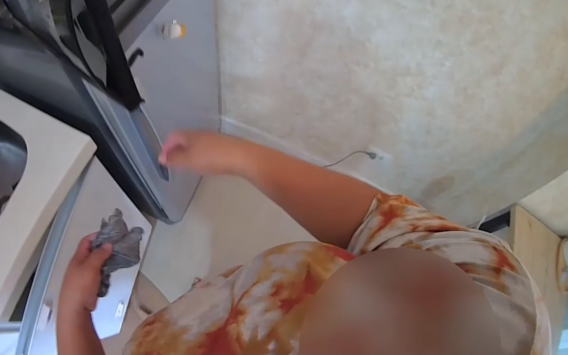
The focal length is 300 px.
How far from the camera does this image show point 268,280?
10.35 inches

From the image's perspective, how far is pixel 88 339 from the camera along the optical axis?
29.9cm

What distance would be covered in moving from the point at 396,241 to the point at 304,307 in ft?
0.381

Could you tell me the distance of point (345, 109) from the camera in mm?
1163

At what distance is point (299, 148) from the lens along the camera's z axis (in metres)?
1.474

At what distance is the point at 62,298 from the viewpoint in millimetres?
303

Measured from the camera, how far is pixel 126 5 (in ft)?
1.441

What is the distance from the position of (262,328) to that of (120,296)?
3.246ft

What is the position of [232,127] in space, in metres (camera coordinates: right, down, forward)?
(-0.263, -0.260, 1.541)

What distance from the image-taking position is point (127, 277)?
1.009 metres

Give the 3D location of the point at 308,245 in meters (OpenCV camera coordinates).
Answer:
(0.026, 0.066, 0.293)

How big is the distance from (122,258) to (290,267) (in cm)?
28.8

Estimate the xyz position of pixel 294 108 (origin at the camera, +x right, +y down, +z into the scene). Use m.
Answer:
(0.048, -0.290, 1.267)

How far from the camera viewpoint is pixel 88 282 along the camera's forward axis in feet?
1.070

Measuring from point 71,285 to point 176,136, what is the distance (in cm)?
26.6

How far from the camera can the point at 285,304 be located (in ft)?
0.761
